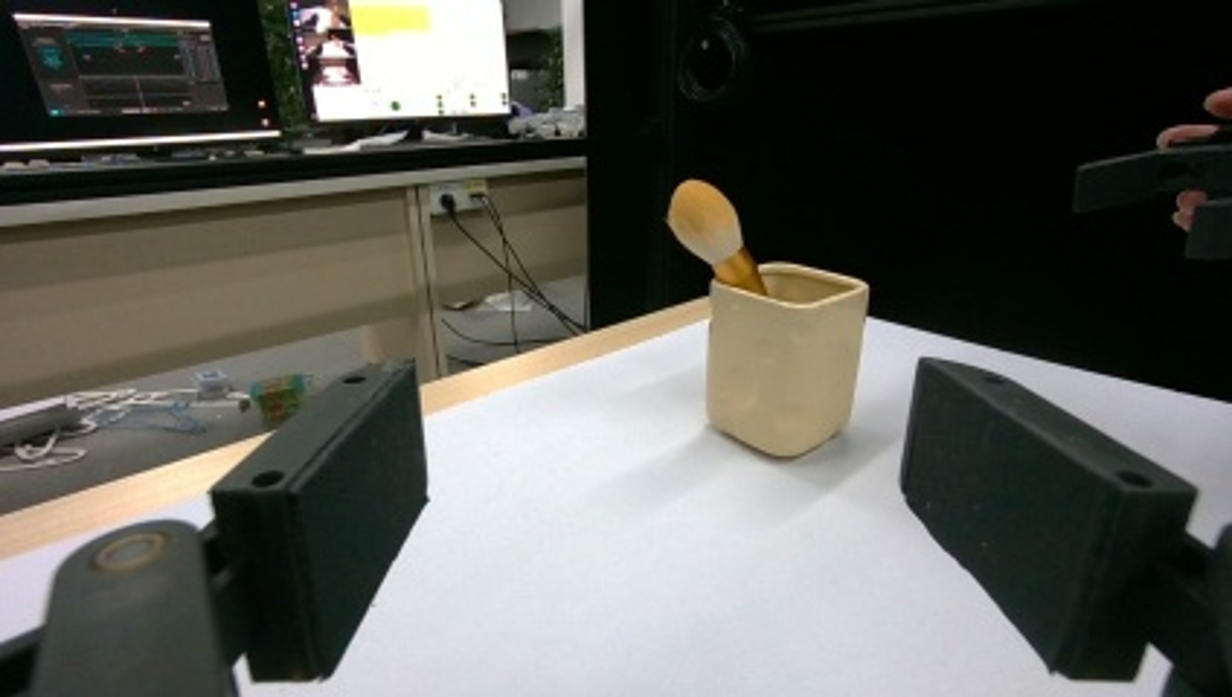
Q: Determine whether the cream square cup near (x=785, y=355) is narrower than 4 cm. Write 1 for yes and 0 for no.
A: 0
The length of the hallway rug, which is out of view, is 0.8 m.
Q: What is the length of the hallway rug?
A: The hallway rug is 0.8 m long.
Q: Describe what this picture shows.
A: A brush stands in a cream, square-sided cup on a white tabletop between two dark gripper jaws, with computer monitors on a desk in the background.
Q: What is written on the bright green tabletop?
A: The tabletop is white, not green, and no writing is visible on it.
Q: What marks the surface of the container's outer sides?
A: Shallow round dimples
